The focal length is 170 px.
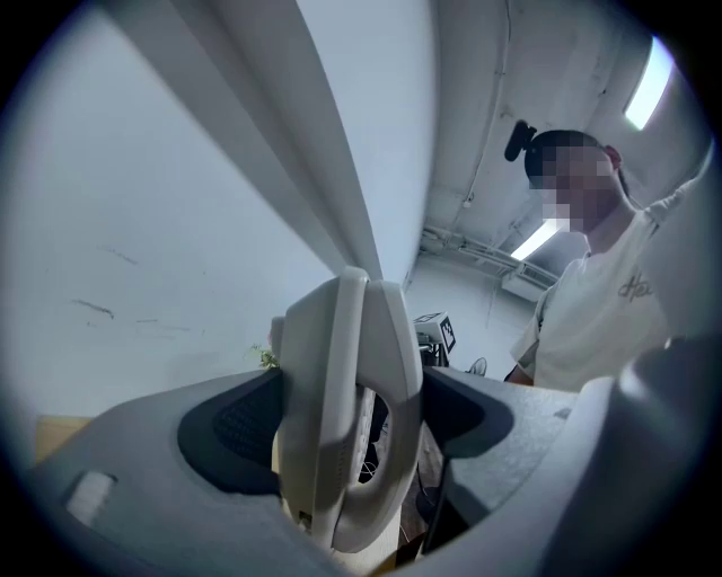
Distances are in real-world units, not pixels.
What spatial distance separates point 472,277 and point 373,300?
13.881 ft

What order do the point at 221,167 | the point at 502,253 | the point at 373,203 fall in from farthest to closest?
the point at 502,253
the point at 373,203
the point at 221,167

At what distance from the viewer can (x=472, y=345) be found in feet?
9.977

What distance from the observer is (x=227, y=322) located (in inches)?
14.50

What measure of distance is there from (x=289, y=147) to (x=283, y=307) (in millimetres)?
486

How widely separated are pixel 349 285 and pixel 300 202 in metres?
0.499

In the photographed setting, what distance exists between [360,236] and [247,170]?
472 millimetres

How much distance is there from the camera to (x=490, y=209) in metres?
2.034

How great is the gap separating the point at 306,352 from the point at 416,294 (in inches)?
147.92

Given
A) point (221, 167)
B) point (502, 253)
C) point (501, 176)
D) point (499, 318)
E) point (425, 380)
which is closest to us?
point (425, 380)

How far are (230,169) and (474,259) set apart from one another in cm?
396.5

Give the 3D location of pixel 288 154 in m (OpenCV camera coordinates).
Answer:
(-0.186, -0.341, 0.354)

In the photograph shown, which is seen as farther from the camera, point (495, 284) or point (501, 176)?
point (495, 284)

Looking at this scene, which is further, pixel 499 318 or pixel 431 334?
pixel 499 318

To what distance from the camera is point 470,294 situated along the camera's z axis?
3363 mm

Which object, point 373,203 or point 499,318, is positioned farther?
point 499,318

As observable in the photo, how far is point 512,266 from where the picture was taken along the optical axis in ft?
8.994

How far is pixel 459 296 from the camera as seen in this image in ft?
11.164

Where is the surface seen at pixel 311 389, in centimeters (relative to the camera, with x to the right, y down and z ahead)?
(-2.2, 4.6, 6.8)

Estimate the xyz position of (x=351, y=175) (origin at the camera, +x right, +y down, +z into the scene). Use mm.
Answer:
(-24, -287, 390)

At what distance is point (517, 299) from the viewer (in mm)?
3093

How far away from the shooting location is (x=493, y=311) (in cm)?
314.3

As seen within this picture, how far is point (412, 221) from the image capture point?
4.662ft
